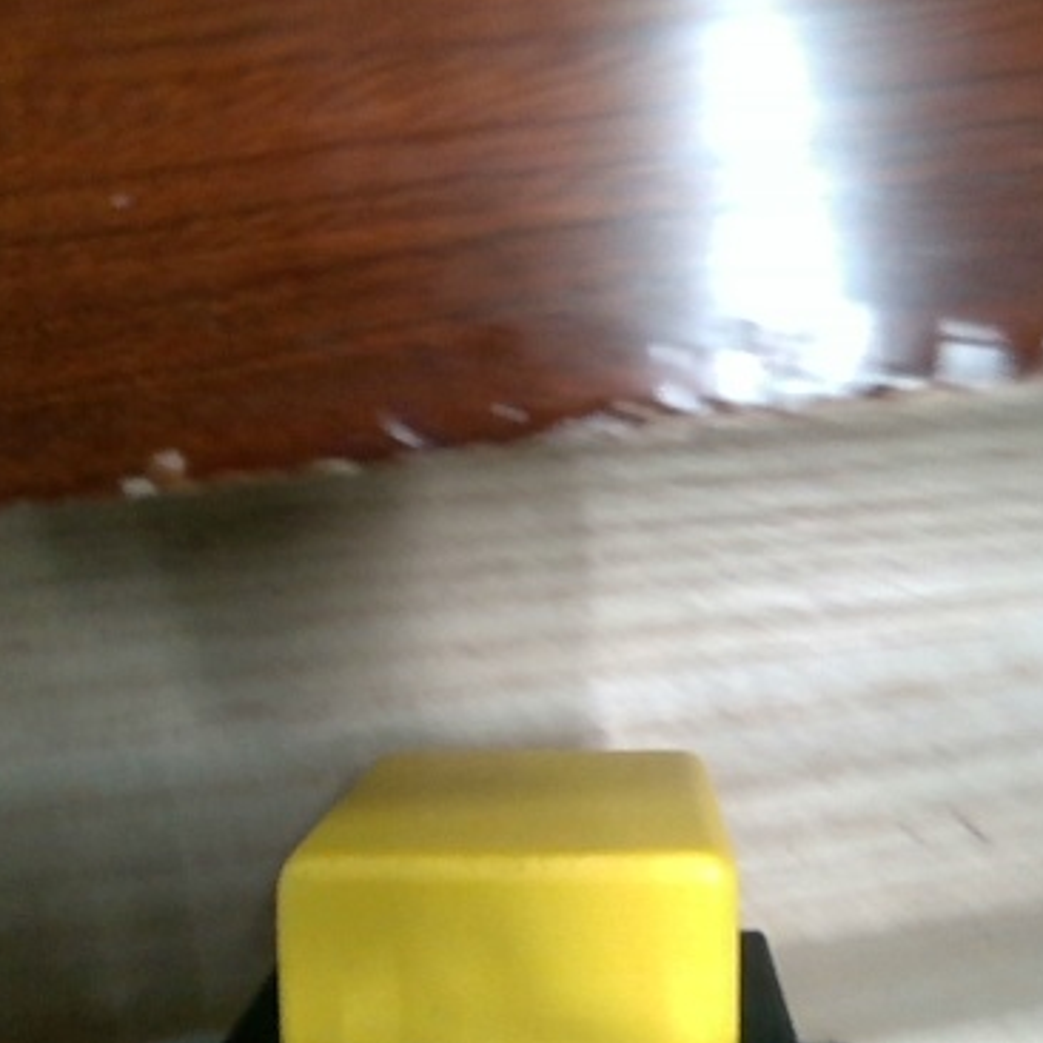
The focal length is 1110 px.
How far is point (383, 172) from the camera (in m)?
0.100
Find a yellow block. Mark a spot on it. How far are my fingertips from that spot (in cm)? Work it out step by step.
Where the fingertips would meet: at (538, 990), depth ≈ 16.4 cm
Yellow block: at (505, 938), depth ≈ 11.6 cm
Ahead = object depth − fingertip depth = 11.6 − 16.4 = -4.8 cm
Right of the fingertips ≈ 0.0 cm
Down from the fingertips ≈ -2.3 cm
Total distance = √(ahead² + right² + down²) = √((-4.8)² + 0.0² + (-2.3)²) = 5.3 cm
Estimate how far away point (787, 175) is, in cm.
10.5
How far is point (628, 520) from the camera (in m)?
0.198
